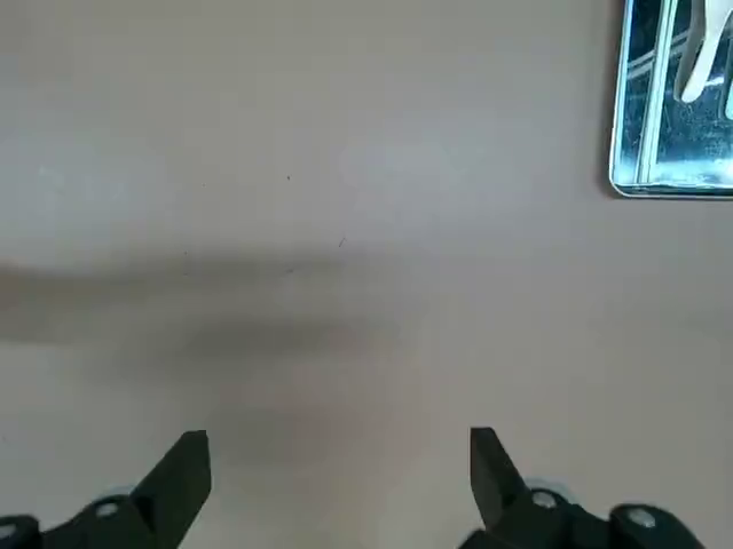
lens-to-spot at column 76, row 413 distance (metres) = 0.579
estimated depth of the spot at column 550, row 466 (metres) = 0.578
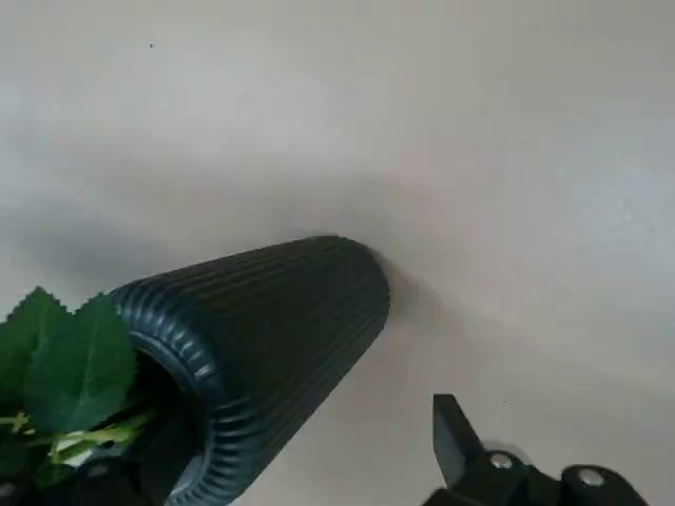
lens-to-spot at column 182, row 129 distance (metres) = 0.348
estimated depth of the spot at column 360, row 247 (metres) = 0.305
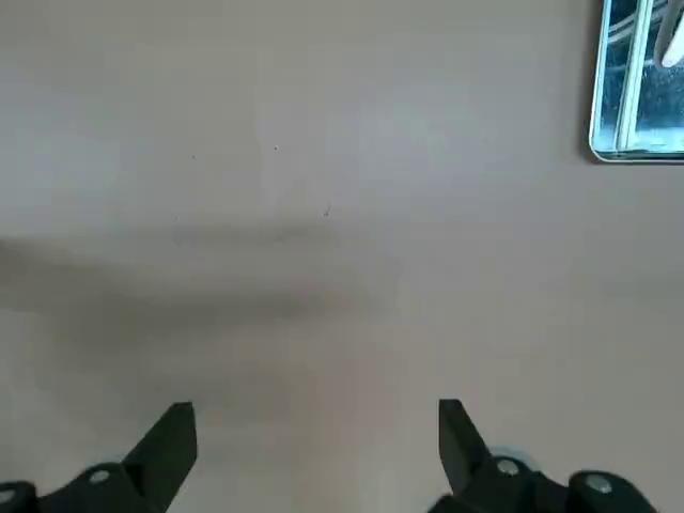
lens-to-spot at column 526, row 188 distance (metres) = 0.510
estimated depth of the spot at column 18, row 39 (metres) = 0.487
